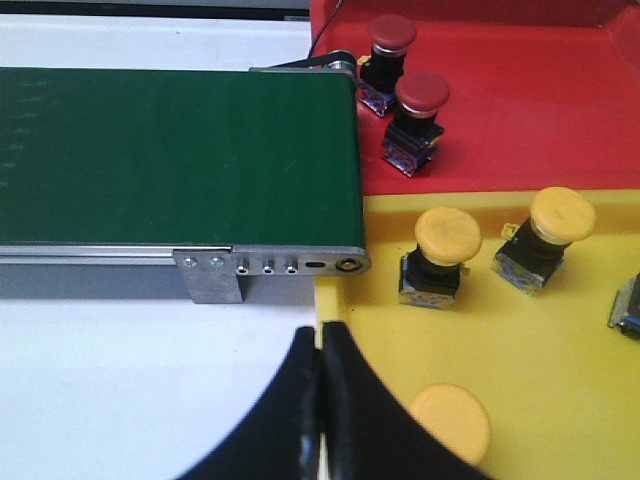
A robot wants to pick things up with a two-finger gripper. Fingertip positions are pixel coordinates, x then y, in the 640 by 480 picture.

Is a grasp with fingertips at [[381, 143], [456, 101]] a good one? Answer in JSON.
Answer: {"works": true}

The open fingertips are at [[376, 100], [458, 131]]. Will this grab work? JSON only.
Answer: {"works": true}

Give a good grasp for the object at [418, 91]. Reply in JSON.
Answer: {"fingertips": [[376, 110], [455, 127]]}

